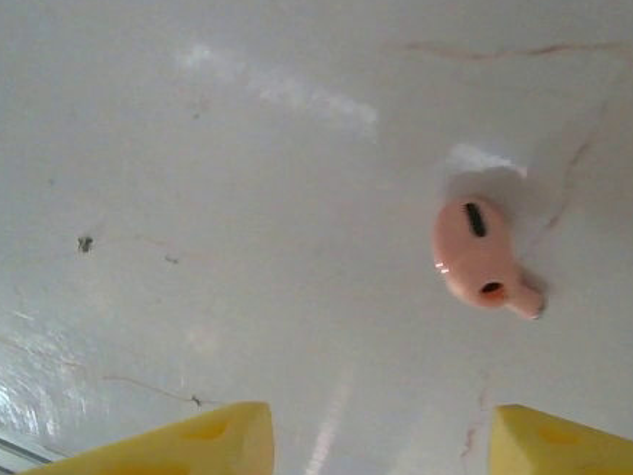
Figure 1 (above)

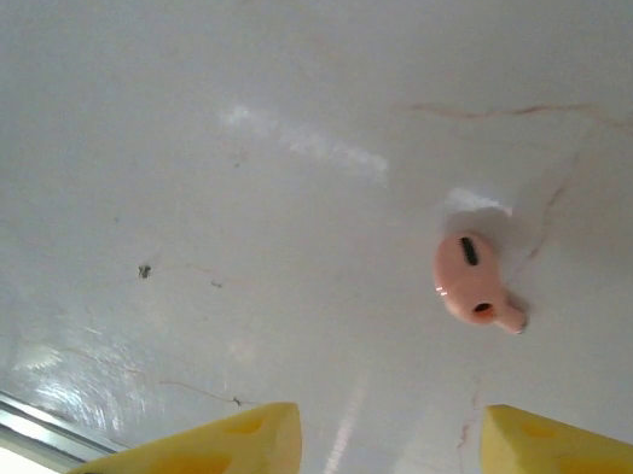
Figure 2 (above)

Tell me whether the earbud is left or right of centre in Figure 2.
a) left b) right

b

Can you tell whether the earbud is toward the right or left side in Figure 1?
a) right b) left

a

